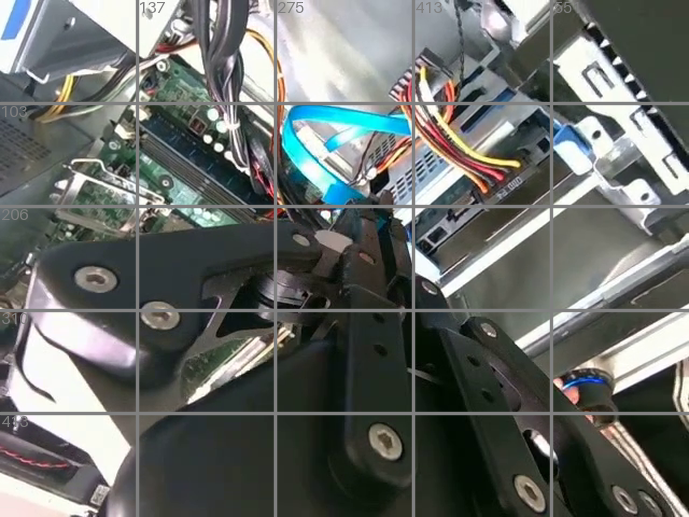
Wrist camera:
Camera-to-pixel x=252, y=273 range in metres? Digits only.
0.098
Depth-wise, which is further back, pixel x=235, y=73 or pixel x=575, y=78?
pixel x=235, y=73
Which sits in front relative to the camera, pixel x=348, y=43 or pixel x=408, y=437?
pixel x=408, y=437
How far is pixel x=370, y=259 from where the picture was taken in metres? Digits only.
0.122
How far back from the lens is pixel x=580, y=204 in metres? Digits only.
0.249
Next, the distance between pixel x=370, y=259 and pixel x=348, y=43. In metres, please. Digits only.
0.217
